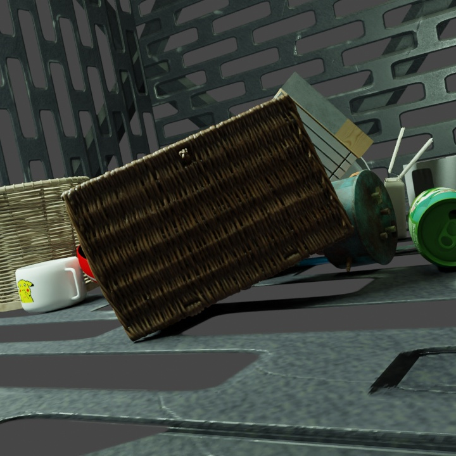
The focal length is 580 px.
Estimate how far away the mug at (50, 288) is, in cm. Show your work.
Edges: (18, 293), (84, 278)
Physical size: about 10.2 cm
Apparent size = sqrt((84 - 18)^2 + (293 - 278)^2) = 68 px
Depth = focal length * physical size / apparent size = 580 * 10.2 / 68 = 87.0 cm
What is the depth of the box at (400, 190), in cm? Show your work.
Edges: (430, 137), (404, 238)
Physical size: about 17.6 cm
Apparent size = sqrt((430 - 404)^2 + (238 - 137)^2) = 104 px
Depth = focal length * physical size / apparent size = 580 * 17.6 / 104 = 98.2 cm
